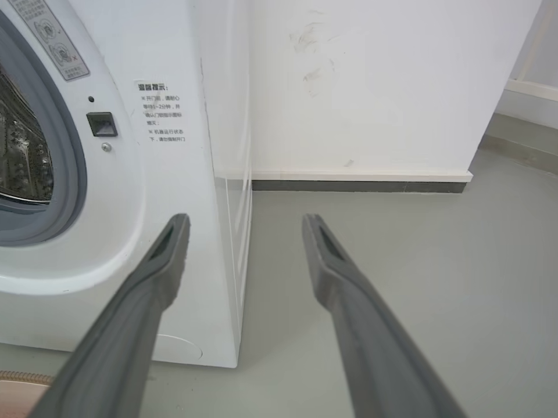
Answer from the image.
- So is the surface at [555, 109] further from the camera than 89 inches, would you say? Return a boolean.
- false
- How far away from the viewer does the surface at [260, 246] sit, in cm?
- 78.4 centimeters
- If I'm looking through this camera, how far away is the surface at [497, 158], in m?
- 1.154 meters
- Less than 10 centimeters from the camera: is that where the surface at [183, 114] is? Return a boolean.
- false
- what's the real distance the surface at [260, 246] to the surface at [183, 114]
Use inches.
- 23.5 inches
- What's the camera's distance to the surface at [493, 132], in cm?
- 118.8 centimeters
